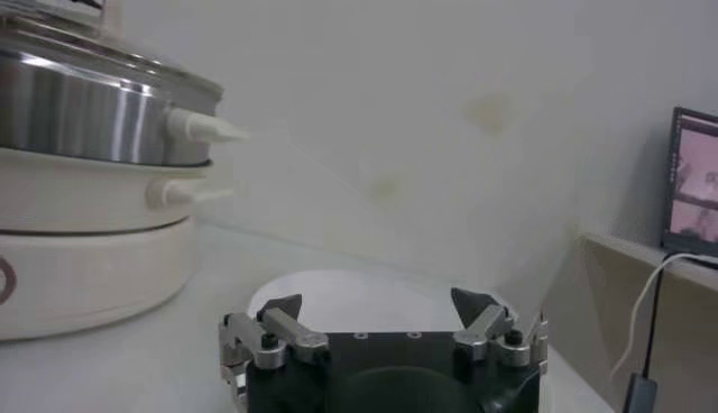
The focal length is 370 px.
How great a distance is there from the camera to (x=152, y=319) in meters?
0.355

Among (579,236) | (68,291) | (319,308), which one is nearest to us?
(68,291)

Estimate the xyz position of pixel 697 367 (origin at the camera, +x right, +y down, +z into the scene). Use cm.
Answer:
(67.5, 31.0, 73.8)

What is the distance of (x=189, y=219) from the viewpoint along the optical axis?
15.61 inches

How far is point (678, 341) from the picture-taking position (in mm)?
728

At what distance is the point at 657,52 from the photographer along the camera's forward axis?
673 millimetres

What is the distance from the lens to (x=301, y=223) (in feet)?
2.282

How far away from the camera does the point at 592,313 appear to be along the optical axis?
75.2 cm

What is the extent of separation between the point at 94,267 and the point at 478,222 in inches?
23.82

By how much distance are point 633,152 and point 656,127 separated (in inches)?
2.45

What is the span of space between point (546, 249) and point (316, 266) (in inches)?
17.89

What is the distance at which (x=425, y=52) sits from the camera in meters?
0.654

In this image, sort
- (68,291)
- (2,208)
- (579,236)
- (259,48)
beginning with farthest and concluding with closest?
(579,236)
(259,48)
(68,291)
(2,208)

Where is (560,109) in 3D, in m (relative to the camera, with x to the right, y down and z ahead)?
(0.369, -0.193, 0.681)

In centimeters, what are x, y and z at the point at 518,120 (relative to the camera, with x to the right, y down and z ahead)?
(29.1, -17.1, 68.1)

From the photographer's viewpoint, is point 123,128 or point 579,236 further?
point 579,236

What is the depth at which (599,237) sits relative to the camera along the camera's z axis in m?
0.673

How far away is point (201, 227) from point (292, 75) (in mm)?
316

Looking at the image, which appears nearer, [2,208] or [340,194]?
[2,208]

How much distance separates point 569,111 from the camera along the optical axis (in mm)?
683

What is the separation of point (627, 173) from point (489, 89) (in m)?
0.321

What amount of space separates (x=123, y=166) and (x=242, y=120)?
41.3 centimetres

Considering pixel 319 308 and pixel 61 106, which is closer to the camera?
pixel 61 106
